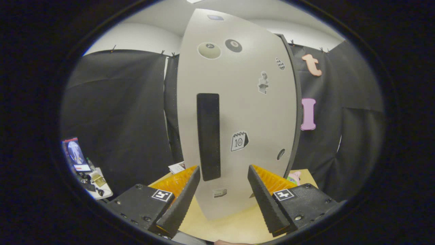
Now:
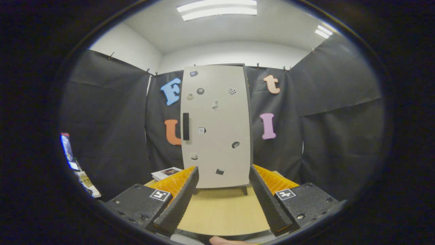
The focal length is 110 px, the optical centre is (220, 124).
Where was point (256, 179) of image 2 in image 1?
on the gripper
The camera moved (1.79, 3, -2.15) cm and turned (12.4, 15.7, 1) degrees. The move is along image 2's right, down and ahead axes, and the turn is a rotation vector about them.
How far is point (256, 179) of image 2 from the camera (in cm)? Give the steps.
In image 1: it moves with the camera, so can't triangulate
Depth ≈ 11.0 cm
